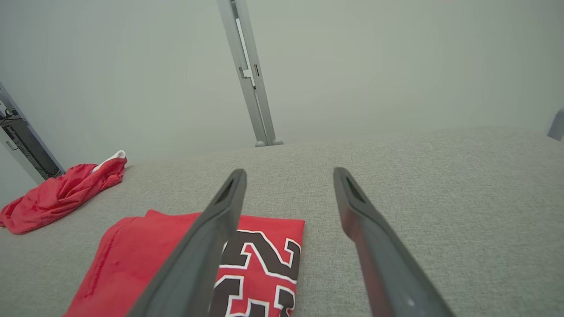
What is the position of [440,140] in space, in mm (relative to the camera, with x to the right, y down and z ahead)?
(272, -29, 365)

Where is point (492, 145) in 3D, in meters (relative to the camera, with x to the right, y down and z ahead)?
(0.328, -0.019, 0.326)

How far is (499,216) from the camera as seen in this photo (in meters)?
0.212

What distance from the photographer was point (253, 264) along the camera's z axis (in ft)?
0.602

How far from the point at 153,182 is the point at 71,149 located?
0.882m

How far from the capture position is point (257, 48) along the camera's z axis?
66.1 cm

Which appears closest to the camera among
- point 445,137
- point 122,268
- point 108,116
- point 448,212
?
point 122,268

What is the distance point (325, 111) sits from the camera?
2.392 feet

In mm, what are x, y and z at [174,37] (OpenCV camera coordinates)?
(-337, -378, 673)

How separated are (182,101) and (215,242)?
810mm

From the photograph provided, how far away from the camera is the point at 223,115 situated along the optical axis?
2.570 feet

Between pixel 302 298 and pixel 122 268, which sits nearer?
pixel 302 298

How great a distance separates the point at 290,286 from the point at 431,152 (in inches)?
11.71

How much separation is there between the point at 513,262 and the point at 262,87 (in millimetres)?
683

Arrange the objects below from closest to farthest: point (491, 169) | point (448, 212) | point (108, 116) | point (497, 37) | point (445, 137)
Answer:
point (448, 212) < point (491, 169) < point (445, 137) < point (497, 37) < point (108, 116)

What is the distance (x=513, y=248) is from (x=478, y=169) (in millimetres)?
128

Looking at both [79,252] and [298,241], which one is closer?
[298,241]

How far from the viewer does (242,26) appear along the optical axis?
637 millimetres

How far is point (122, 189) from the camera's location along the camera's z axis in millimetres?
408

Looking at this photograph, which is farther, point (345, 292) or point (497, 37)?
point (497, 37)

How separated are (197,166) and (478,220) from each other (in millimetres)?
435

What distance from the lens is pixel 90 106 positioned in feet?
2.707

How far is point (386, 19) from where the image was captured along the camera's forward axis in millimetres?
580
